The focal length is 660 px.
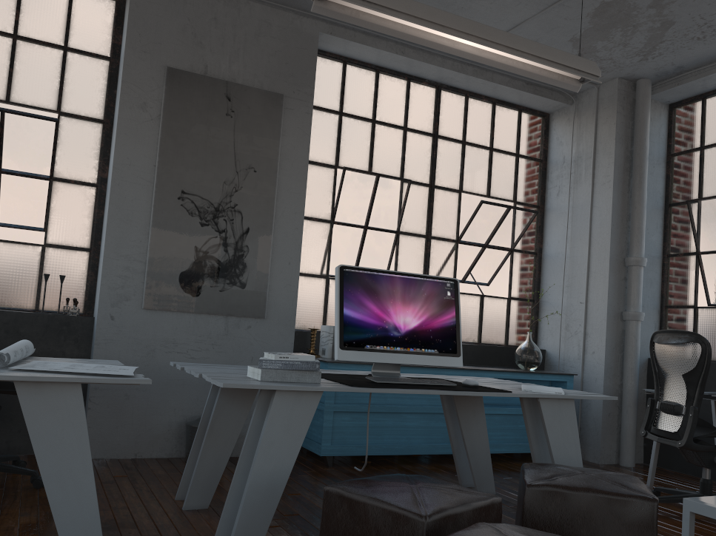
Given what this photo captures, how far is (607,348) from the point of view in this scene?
5.43 m

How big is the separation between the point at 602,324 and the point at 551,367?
693mm

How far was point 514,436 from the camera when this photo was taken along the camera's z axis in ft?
16.7

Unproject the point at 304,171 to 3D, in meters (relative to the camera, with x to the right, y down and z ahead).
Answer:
(-0.40, -0.71, 4.89)

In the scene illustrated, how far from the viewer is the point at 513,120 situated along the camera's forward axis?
244 inches

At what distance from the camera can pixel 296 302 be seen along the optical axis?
480 cm

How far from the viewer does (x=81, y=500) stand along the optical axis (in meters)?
2.28

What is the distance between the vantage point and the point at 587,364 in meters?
5.57

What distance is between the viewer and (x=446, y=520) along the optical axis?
6.52ft

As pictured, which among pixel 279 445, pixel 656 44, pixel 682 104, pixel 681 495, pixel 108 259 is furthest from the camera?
pixel 682 104

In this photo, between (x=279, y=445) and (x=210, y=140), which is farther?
(x=210, y=140)

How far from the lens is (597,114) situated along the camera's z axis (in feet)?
19.1

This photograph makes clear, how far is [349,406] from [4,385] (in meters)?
2.13

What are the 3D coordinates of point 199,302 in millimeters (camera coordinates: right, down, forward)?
(-1081, 233, 4470)

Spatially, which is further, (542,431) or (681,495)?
(681,495)

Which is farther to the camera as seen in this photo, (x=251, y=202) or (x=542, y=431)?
(x=251, y=202)

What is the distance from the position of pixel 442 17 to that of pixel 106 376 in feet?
8.28

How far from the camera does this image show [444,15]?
3.59 metres

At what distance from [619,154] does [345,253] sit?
2479 millimetres

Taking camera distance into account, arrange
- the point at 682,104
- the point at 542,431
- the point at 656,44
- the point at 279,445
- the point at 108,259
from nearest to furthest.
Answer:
1. the point at 279,445
2. the point at 542,431
3. the point at 108,259
4. the point at 656,44
5. the point at 682,104

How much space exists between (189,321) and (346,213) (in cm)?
160

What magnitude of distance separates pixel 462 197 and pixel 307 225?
32.2 meters

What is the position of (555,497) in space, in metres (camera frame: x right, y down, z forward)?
(0.72, 0.84, 2.37)
